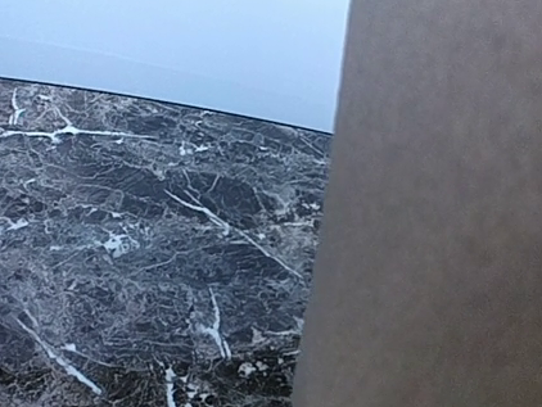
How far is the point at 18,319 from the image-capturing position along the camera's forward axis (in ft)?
0.948

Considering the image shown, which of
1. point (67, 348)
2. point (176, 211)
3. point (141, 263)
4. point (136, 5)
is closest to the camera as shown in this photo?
point (67, 348)

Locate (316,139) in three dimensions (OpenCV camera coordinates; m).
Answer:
(0.071, -0.100, 0.682)

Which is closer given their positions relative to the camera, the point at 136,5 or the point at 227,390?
the point at 227,390

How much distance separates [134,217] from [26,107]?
0.199 metres

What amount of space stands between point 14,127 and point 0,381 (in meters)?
0.279

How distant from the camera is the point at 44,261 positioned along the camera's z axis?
0.334 meters

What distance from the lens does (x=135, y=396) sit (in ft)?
0.956

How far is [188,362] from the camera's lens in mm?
332

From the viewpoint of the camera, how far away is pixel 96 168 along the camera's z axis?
0.435 meters

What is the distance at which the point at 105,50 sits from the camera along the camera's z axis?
0.521 m

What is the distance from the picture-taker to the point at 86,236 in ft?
1.221

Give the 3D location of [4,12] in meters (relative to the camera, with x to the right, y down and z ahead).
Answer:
(-0.325, -0.230, 0.433)

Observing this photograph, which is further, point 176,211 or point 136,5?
point 136,5

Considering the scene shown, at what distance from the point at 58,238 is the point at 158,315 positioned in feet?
0.368

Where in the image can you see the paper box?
(509, 230)

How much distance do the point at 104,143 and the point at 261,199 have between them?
192 millimetres

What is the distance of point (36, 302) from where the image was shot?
30.6 cm
